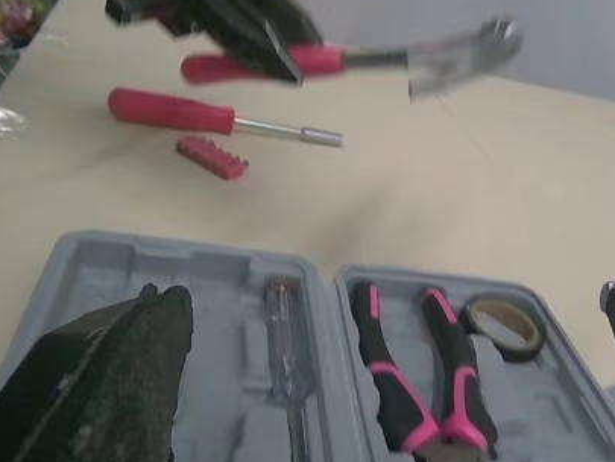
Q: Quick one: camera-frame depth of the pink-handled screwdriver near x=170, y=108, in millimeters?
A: 425 millimeters.
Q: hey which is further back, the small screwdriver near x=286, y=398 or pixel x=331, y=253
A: Pixel x=331, y=253.
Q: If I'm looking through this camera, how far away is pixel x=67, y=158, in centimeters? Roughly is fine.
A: 36 centimeters.
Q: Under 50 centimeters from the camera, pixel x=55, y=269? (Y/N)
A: Y.
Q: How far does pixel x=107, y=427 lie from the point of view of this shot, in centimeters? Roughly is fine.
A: 7 centimeters.
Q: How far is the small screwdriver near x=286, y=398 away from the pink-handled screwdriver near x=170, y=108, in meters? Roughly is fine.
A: 0.26 meters.
